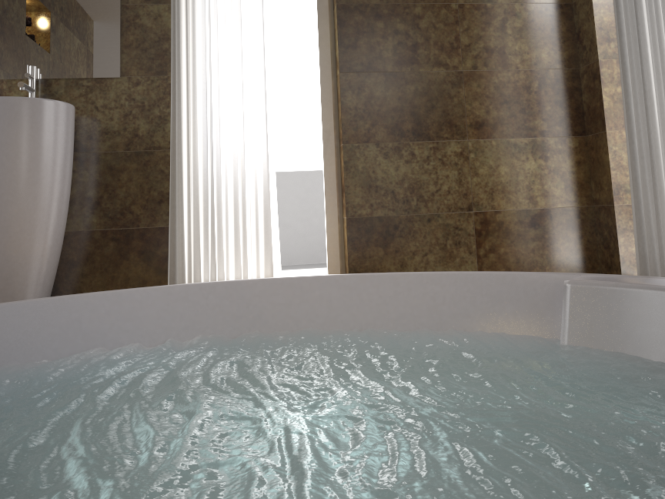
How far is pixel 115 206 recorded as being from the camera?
3.12m

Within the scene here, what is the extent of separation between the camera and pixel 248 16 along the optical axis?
3.11m

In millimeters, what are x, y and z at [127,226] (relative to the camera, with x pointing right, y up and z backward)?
(-944, 112, -3130)

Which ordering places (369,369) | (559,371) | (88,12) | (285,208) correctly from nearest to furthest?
1. (559,371)
2. (369,369)
3. (88,12)
4. (285,208)

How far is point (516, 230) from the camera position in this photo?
3.34 m

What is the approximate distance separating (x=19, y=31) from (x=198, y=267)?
1391mm

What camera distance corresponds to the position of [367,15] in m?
3.21

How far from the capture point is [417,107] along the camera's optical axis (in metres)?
3.25

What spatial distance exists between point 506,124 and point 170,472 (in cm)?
283

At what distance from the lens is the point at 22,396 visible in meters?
1.25

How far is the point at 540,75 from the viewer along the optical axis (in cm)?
332

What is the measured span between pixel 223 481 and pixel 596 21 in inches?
120

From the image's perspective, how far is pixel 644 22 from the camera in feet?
8.76

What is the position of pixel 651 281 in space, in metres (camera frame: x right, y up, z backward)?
(0.64, -0.06, -1.37)

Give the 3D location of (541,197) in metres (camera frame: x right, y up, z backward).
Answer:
(1.05, 0.26, -3.34)

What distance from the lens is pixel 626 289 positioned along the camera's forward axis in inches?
53.7

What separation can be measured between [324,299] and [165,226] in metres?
1.54

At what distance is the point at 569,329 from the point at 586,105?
2207mm

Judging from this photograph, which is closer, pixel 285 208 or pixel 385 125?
pixel 385 125

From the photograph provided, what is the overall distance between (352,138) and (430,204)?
0.50 meters

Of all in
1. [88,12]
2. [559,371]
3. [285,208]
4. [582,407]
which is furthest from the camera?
[285,208]

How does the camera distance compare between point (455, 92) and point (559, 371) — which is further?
point (455, 92)

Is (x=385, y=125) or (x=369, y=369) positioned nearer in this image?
(x=369, y=369)
